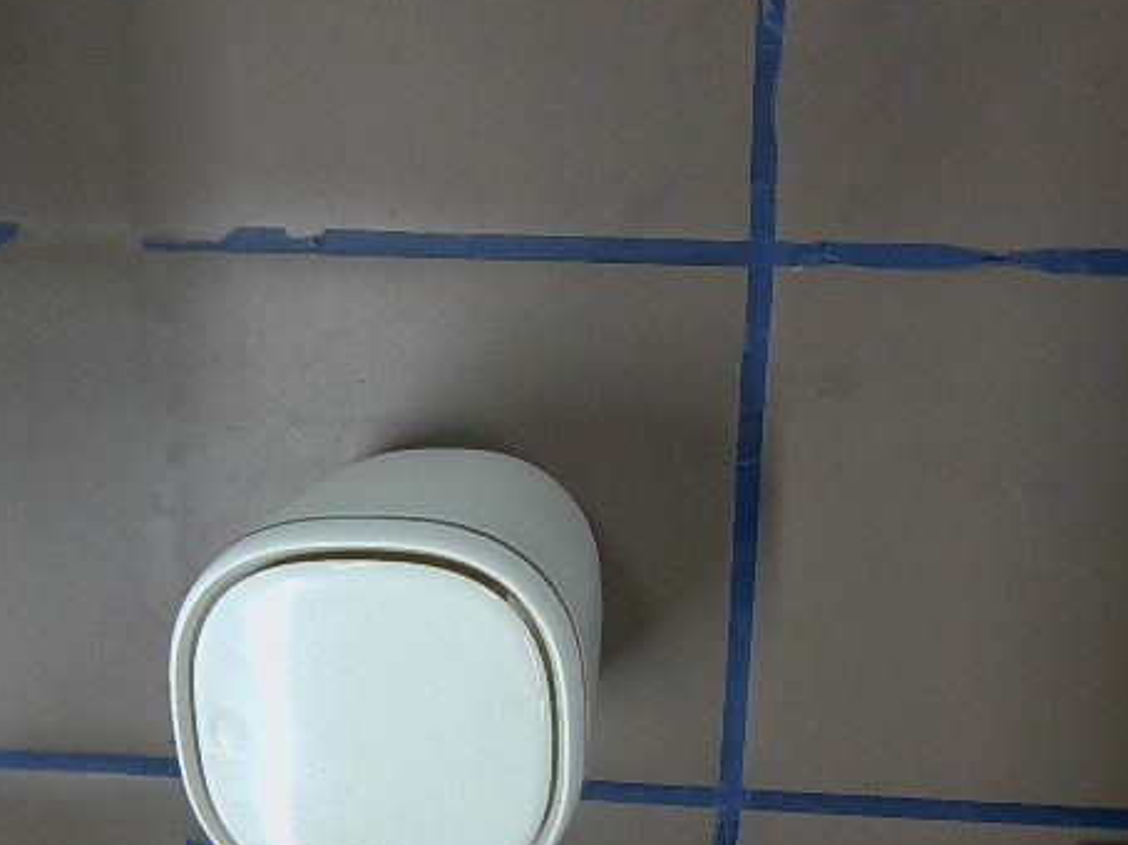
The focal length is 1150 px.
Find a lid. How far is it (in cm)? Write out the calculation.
Position in the image: (371, 692)
Opposite edges: (191, 716), (556, 735)
Size in the image = √((556 − 191)² + (735 − 716)²) = 365 px
True size ≈ 11.6 cm
Depth = focal length × true size / size in the image = 1150 × 11.6 / 365 = 36.5 cm
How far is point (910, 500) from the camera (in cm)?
46.8
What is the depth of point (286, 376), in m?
0.473
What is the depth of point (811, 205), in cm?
44.1
